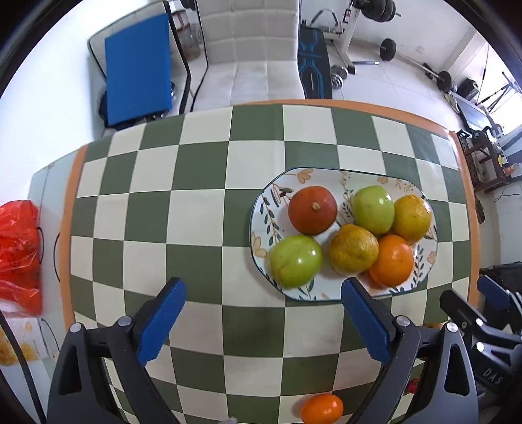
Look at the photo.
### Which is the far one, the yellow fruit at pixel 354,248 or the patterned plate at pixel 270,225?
the patterned plate

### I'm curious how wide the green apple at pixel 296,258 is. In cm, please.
5.4 cm

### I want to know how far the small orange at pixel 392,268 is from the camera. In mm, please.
188 mm

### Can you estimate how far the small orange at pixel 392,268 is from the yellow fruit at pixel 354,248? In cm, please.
6.0 cm

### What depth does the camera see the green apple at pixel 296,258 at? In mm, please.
190 mm

